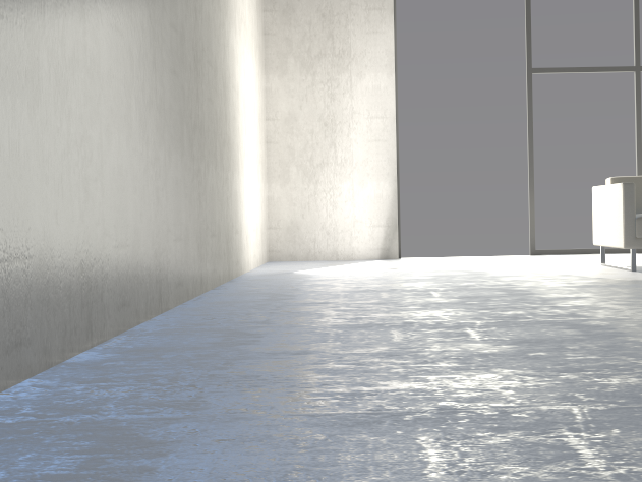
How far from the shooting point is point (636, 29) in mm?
8302

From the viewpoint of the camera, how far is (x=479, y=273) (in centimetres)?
610

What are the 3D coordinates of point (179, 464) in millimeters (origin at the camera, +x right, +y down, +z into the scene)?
(-231, 367, 1508)

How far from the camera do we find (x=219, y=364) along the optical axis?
2.52 meters

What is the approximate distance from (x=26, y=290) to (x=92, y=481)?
3.48 feet

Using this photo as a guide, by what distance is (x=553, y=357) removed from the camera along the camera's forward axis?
247 centimetres

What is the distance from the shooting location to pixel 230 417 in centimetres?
185

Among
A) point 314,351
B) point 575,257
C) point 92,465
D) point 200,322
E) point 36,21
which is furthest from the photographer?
point 575,257

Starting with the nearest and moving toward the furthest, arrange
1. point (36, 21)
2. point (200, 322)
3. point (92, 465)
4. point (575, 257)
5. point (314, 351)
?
point (92, 465)
point (36, 21)
point (314, 351)
point (200, 322)
point (575, 257)

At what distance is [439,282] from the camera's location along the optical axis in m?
5.35

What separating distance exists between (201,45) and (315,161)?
3349 mm

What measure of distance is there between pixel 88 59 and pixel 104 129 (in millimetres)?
267

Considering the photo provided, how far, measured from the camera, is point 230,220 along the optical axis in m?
6.00

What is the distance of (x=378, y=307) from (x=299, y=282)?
1727 millimetres

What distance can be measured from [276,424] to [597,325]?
1.72 metres

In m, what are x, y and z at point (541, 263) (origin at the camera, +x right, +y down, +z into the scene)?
(1.74, 0.18, 7.01)

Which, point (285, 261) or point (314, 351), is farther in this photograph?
point (285, 261)

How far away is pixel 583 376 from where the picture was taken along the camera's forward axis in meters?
2.17

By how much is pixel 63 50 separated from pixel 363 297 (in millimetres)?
2193

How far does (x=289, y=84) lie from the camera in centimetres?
830

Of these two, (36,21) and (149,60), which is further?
(149,60)

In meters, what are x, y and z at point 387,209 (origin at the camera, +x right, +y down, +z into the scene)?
(0.61, -0.29, 8.29)
